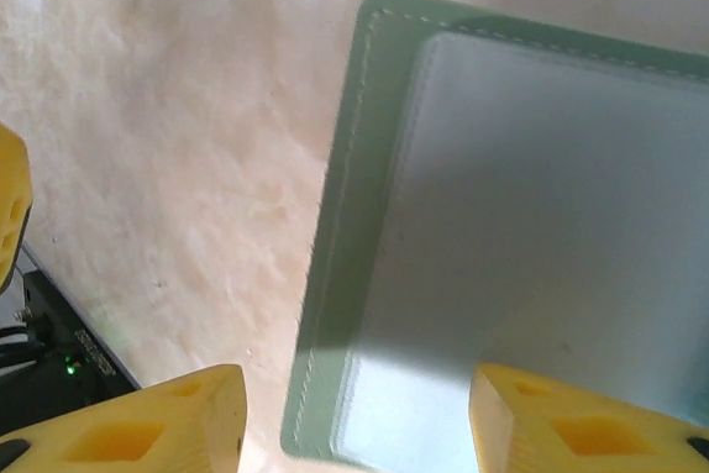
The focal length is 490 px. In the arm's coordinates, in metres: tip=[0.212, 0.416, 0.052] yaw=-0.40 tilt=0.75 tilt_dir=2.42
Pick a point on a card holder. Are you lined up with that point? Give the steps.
Card holder: pixel (528, 200)
Where the gripper would land, going straight down: (461, 316)
Gap right in the picture ≈ 0.023 m
Gap up in the picture ≈ 0.037 m
Picture right, in the arm's axes = (cos(yaw), sin(yaw)) = (cos(-0.40), sin(-0.40)) = (0.921, -0.389)
Picture up, in the arm's axes = (-sin(yaw), cos(yaw)) = (0.389, 0.921)
Move = gap right × picture right + gap up × picture up = 0.023 × (0.921, -0.389) + 0.037 × (0.389, 0.921) = (0.036, 0.025) m
Target = tip + move = (0.212, 0.416) + (0.036, 0.025) = (0.248, 0.441) m
Distance to move = √(0.036² + 0.025²) = 0.044 m
Lined up (within 0.02 m)? 0.044 ≥ 0.02, so no
